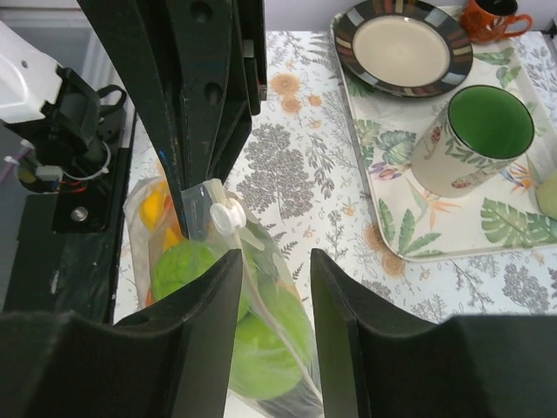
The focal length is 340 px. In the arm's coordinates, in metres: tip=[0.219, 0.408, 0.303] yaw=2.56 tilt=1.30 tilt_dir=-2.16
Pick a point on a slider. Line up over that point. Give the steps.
Slider: pixel (224, 216)
Where the gripper would land: (266, 326)
Error right in the picture ≈ -0.023 m
Error up in the picture ≈ 0.017 m
Picture right, in the arm's axes = (cos(yaw), sin(yaw)) = (cos(2.56), sin(2.56)) = (-0.836, 0.549)
Picture up, in the arm's axes = (-sin(yaw), cos(yaw)) = (-0.549, -0.836)
Move = error right × picture right + error up × picture up = -0.023 × (-0.836, 0.549) + 0.017 × (-0.549, -0.836) = (0.010, -0.027) m
Goal = tip + move = (0.219, 0.408) + (0.010, -0.027) = (0.229, 0.381) m
Length of the move = √(0.010² + (-0.027)²) = 0.029 m
Lined up before the move (within 0.02 m)? 0.029 ≥ 0.02, so no
